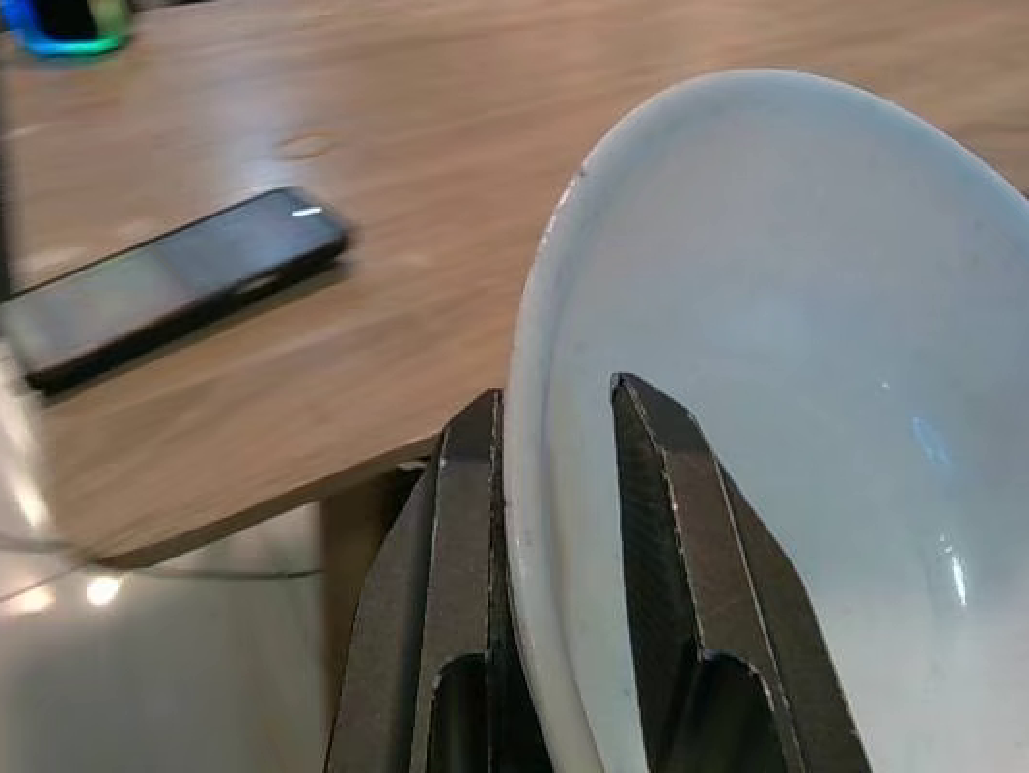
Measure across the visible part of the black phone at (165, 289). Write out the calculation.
Actual size ~ 15.4 cm
Endpoints: (12, 352), (341, 218)
Size in pixels = sqrt((341 - 12)**2 + (352 - 218)**2) = 355 px
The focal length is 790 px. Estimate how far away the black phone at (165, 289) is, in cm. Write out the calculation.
Depth = focal length * actual size / size in pixels = 790 * 15.4 / 355 = 34.3 cm
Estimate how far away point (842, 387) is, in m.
0.156
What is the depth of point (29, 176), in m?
0.451
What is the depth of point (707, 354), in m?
0.142
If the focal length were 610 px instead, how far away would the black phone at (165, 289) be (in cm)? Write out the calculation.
Depth = focal length * actual size / size in pixels = 610 * 15.4 / 355 = 26.5 cm
